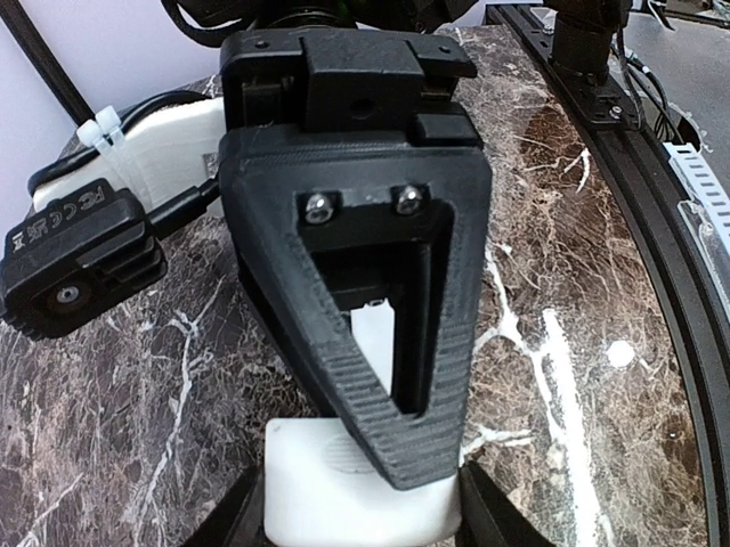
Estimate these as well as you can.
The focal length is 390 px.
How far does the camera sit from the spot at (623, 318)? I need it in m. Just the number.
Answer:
0.210
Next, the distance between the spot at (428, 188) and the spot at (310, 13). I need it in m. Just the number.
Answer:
0.093
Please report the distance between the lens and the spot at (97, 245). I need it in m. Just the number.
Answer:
0.086
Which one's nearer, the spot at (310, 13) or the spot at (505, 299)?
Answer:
spot at (310, 13)
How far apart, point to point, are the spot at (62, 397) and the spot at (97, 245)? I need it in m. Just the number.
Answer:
0.279
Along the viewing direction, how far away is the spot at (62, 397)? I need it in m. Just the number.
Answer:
0.261
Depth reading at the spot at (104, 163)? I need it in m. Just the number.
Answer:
0.093
